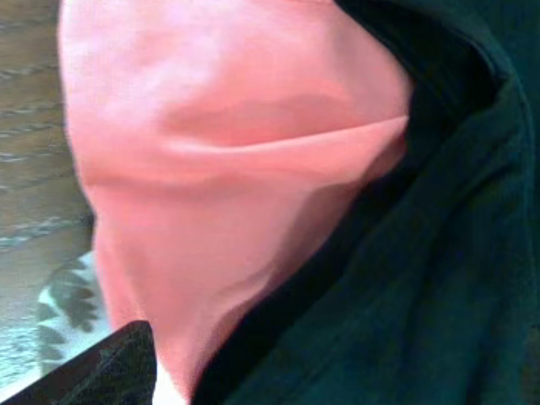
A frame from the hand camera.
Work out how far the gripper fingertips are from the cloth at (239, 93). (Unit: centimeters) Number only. 6.1
